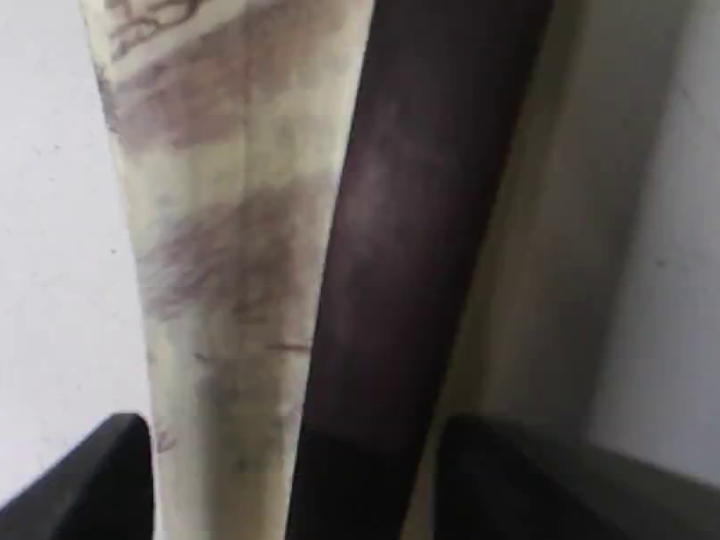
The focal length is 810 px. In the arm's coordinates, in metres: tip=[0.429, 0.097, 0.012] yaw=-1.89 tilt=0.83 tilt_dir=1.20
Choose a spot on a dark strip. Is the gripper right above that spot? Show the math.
Dark strip: at (450, 55)
Going straight down, the gripper lands at: (295, 473)
Error right in the picture ≈ 0.023 m
Error up in the picture ≈ 0.061 m
Picture right, in the arm's axes = (cos(yaw), sin(yaw)) = (cos(-1.89), sin(-1.89)) = (-0.314, -0.949)
Picture up, in the arm's axes = (-sin(yaw), cos(yaw)) = (0.949, -0.314)
Move = error right × picture right + error up × picture up = 0.023 × (-0.314, -0.949) + 0.061 × (0.949, -0.314) = (0.051, -0.041) m
Target = tip + move = (0.429, 0.097) + (0.051, -0.041) = (0.480, 0.056) m
Distance to move = √(0.051² + (-0.041)²) = 0.065 m
Lined up (within 0.02 m)? 0.065 ≥ 0.02, so no
